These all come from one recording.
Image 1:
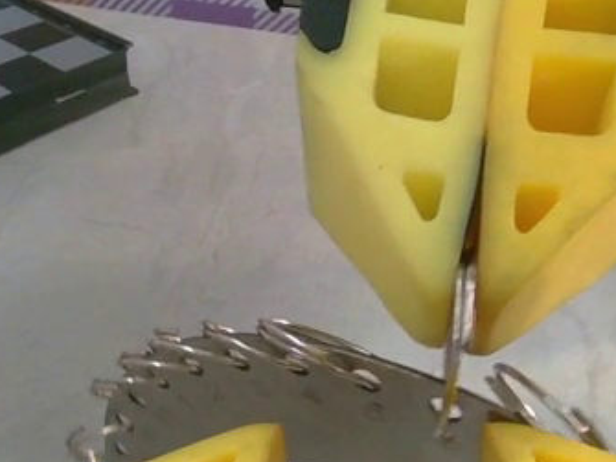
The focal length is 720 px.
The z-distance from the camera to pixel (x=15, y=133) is nineteen inches.
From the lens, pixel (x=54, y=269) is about sixteen inches away.
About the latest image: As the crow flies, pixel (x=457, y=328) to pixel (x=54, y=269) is fourteen inches.
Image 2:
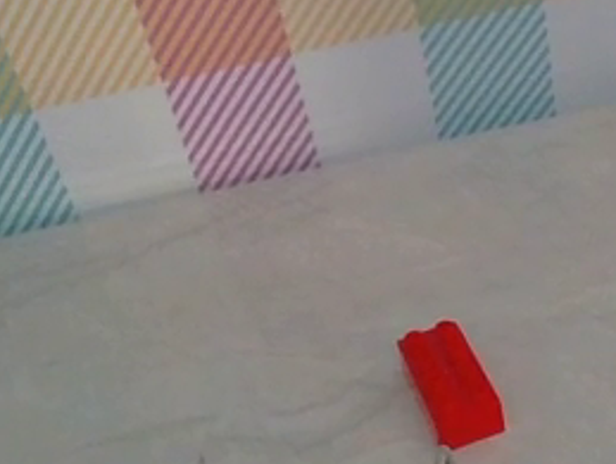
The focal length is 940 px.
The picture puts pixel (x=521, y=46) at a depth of twenty-five inches.
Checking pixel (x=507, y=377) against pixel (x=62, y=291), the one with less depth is pixel (x=507, y=377).
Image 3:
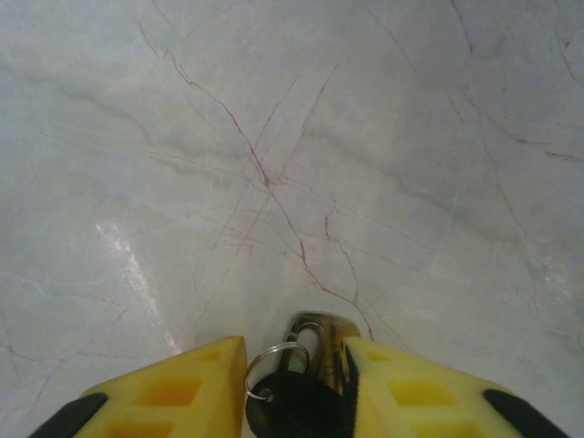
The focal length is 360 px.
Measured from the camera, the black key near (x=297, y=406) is three inches away.
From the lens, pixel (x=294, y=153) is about four inches away.
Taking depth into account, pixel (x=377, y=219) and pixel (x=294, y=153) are one inch apart.
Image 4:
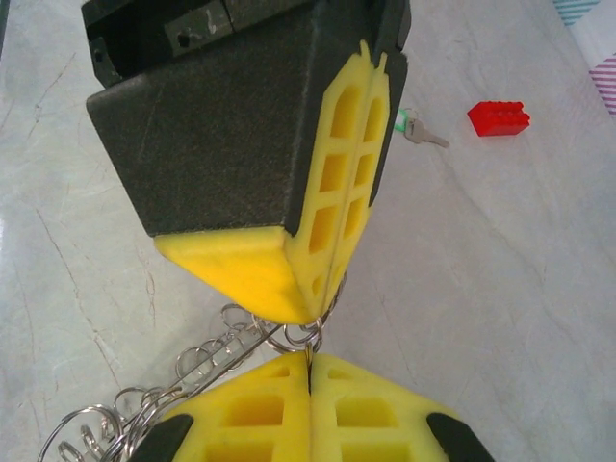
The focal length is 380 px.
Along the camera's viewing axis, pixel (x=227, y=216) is three inches out.
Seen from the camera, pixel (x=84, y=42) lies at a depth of eleven inches.
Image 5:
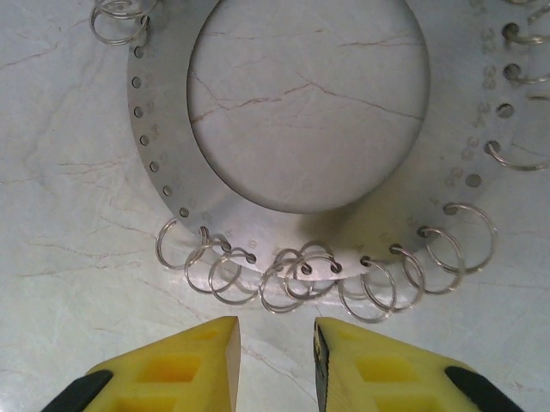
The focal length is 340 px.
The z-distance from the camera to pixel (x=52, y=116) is six inches.
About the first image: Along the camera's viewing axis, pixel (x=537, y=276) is three inches out.
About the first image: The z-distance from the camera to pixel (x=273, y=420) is five inches.
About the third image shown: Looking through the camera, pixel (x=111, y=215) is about four inches away.
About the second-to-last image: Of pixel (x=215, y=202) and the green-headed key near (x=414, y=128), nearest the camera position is pixel (x=215, y=202).
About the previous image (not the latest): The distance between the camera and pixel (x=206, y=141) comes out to three inches.
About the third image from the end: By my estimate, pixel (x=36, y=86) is four inches from the camera.
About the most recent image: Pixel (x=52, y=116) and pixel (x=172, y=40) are three inches apart.
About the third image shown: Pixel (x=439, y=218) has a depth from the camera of four inches.
